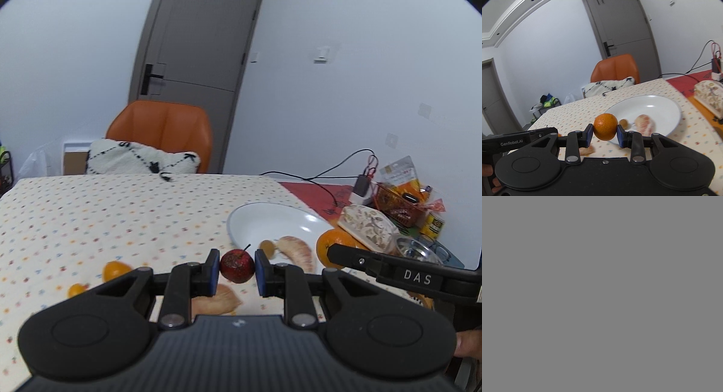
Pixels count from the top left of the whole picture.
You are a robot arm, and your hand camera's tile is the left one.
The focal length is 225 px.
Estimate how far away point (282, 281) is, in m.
0.10
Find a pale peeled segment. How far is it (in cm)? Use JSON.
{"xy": [297, 250], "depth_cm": 32.1}
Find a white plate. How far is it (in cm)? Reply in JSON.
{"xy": [271, 217], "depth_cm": 39.9}
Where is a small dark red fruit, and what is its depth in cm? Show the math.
Location: (236, 265)
Edge pixels: (233, 249), (241, 283)
Span in the image = √((241 - 233)² + (283 - 249)²) = 35 px
True span ≈ 2.2 cm
Distance = focal length × true span / span in the image = 225 × 2.2 / 35 = 14.1 cm
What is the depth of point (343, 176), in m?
0.97
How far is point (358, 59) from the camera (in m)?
0.79
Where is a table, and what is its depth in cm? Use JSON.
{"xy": [90, 217], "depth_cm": 30.6}
